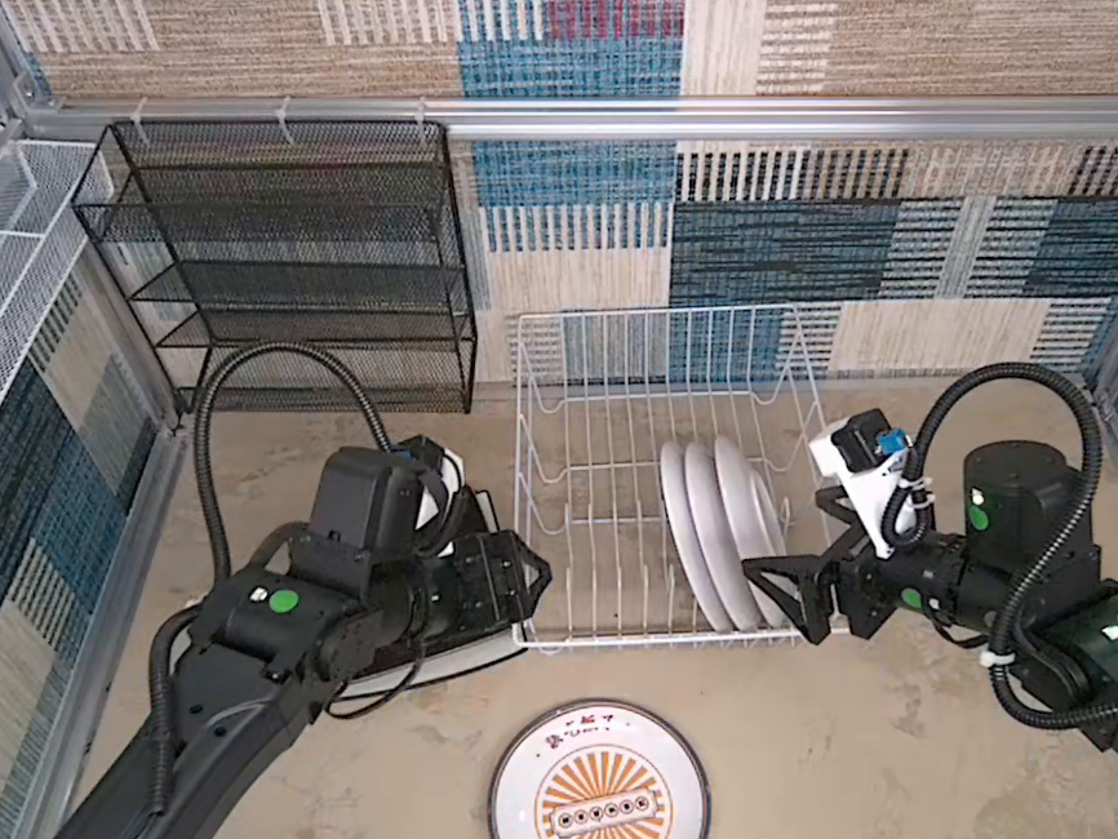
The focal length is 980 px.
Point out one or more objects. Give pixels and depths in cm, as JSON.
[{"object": "black mesh shelf rack", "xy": [271, 266], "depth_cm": 111.7}]
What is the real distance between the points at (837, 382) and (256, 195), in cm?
72.6
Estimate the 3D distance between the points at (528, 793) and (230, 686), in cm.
45.0
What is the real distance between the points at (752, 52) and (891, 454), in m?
0.499
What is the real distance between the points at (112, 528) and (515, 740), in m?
0.568
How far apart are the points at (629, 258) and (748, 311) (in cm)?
15.8
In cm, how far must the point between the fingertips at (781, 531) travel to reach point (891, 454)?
13.6
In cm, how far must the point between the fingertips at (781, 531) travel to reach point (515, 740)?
34.7
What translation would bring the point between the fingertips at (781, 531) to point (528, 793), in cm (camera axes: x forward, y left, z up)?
14.7, 20.4, -24.6
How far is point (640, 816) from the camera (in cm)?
88.3
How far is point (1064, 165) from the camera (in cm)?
104.0
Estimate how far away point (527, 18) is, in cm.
90.1
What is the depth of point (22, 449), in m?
0.965
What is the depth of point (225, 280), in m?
1.131
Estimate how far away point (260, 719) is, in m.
0.495
